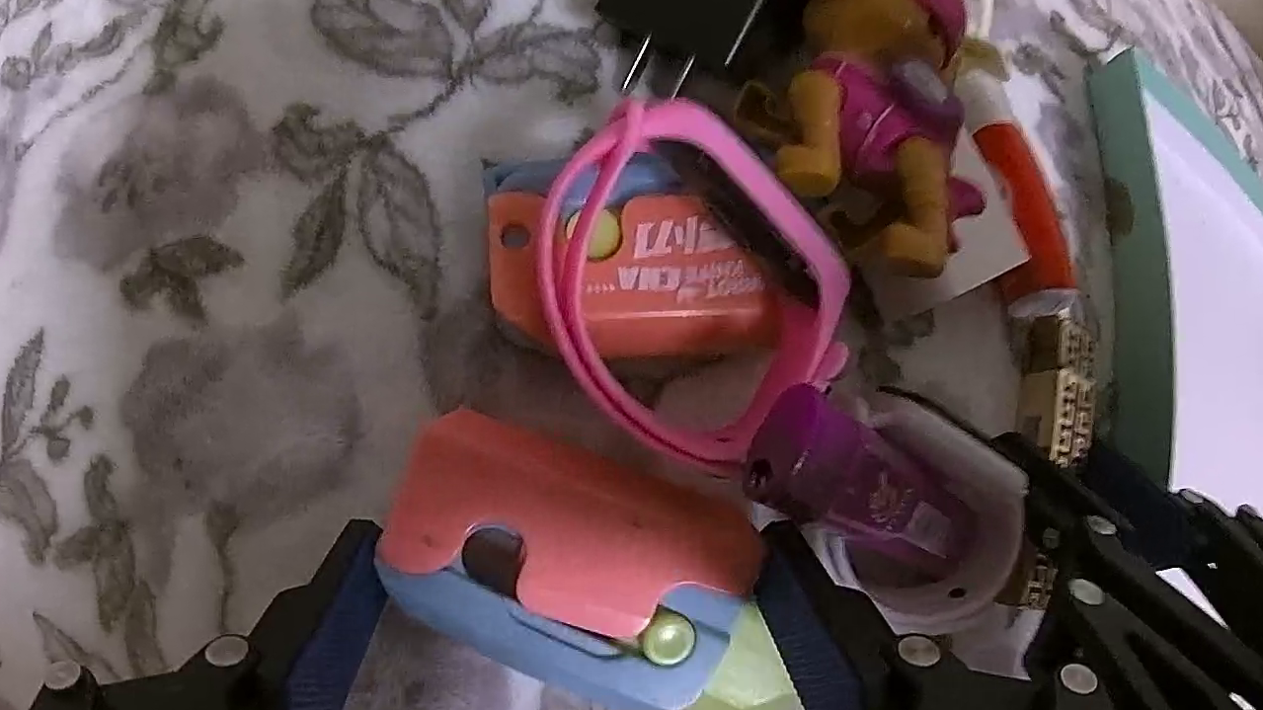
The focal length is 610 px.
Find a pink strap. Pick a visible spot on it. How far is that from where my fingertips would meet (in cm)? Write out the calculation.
Where the fingertips would meet: pixel (566, 530), depth ≈ 13.1 cm
Pink strap: pixel (808, 351), depth ≈ 9.9 cm
Forward = object depth − fingertip depth = 9.9 − 13.1 = -3.2 cm
Right of the fingertips ≈ 4.2 cm
Down from the fingertips ≈ -3.9 cm
Straight-line distance = √(forward² + right² + down²) = √((-3.2)² + 4.2² + (-3.9)²) = 6.6 cm
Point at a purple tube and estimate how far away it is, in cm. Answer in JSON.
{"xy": [814, 462], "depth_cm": 8.8}
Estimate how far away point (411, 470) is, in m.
0.102
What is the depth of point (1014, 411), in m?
0.135
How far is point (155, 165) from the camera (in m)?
0.128
